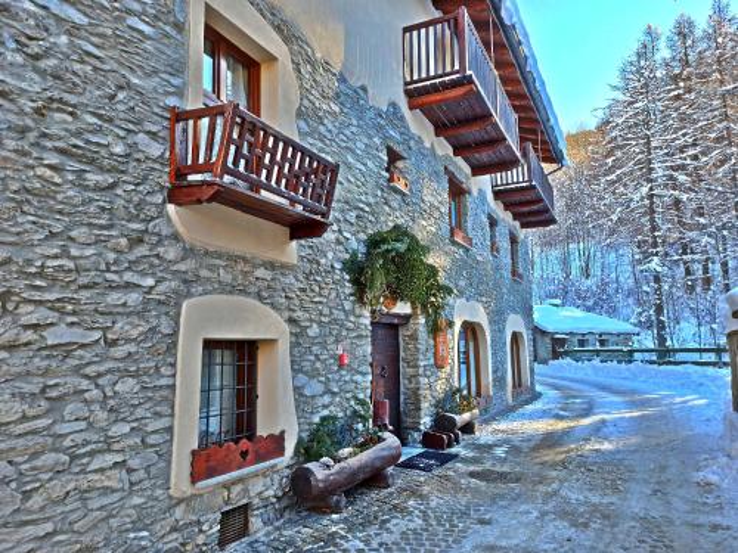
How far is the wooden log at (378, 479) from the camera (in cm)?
582.2
